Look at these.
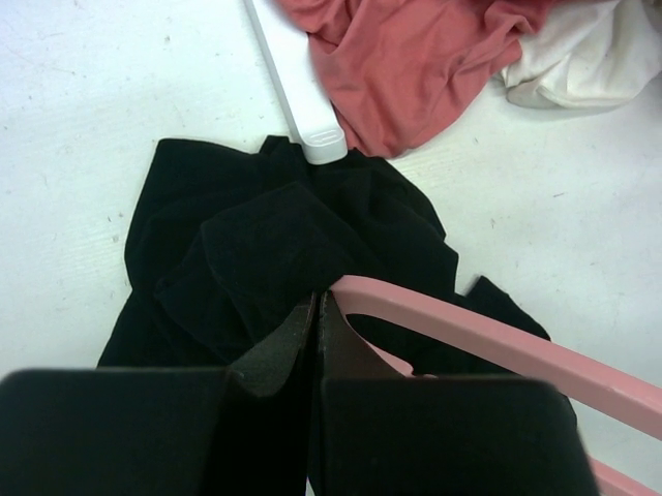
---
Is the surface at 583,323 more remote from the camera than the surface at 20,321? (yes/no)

Yes

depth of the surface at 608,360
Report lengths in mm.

328 mm

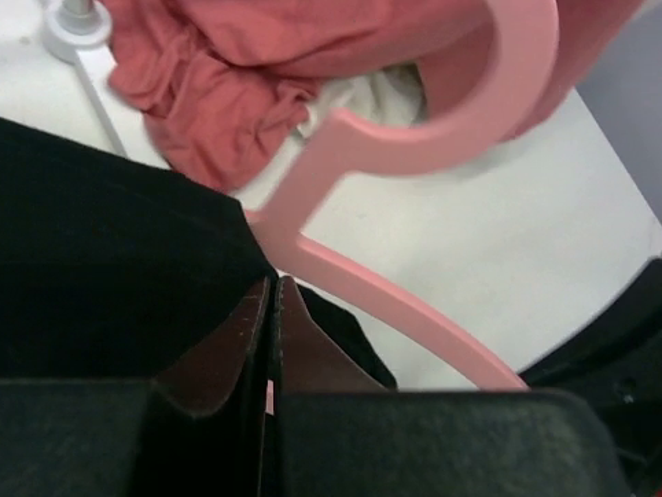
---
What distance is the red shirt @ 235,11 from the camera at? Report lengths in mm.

494 mm

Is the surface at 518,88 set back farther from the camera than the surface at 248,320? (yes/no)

Yes

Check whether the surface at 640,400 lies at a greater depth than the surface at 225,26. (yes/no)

No

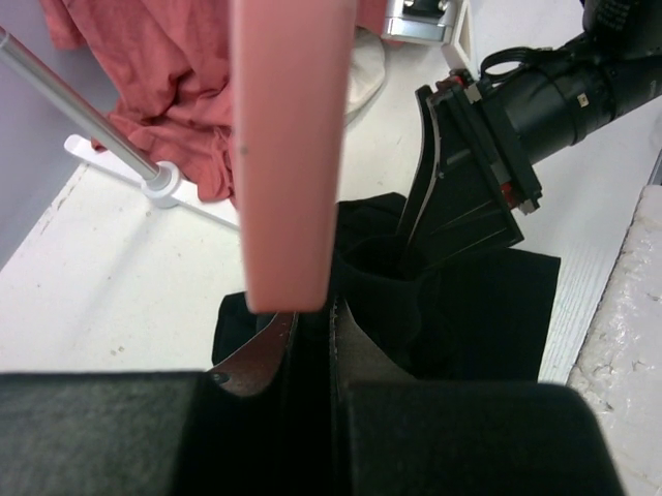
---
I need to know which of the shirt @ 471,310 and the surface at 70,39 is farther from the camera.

The surface at 70,39

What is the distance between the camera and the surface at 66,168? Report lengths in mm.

608 mm

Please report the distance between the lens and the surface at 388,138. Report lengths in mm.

520 mm

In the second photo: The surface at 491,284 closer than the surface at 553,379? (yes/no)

No

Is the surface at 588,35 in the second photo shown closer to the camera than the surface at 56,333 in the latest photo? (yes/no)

Yes

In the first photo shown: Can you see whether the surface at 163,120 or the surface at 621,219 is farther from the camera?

The surface at 621,219

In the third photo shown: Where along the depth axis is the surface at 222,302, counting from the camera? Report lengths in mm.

477 mm

